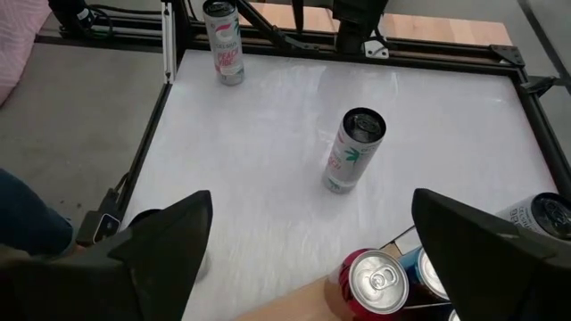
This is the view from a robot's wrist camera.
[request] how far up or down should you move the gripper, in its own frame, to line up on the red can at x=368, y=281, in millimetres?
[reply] down: 140 mm
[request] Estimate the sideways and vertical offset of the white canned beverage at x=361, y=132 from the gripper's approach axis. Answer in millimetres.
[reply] right: 83 mm and down: 39 mm
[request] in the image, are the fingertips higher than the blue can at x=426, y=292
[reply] yes
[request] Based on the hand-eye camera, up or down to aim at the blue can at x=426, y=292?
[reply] down
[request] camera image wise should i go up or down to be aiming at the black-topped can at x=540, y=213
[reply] down
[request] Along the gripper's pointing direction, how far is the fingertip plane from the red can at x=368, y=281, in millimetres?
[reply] 112 mm
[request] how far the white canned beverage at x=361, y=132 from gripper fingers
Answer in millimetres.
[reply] 266 mm
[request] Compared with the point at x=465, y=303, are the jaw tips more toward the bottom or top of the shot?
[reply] top
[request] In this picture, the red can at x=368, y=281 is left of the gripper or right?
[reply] right
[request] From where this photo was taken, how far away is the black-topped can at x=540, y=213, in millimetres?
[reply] 312 mm
